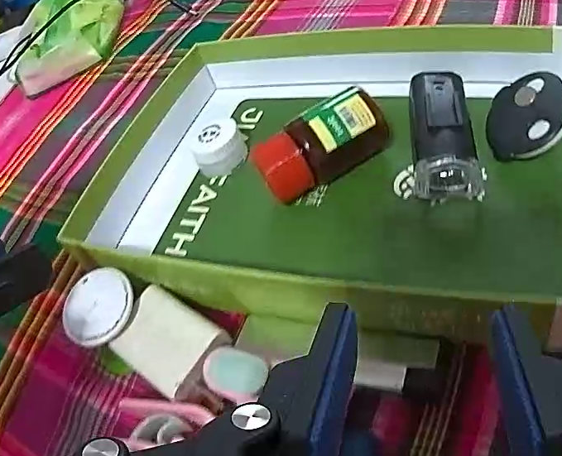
Q1. From the camera's point of view, is point (150,92) or point (519,248) farther away?
A1. point (150,92)

Q2. Find a white cap and give the pixel.
A2. (218,143)

Q3. Estimate the camera's range to point (401,185). Use mm. Just the number.
A3. 214

Q4. Is there a black oval fob in this image?
A4. Yes

Q5. Find a red lid and give the pixel.
A5. (281,167)

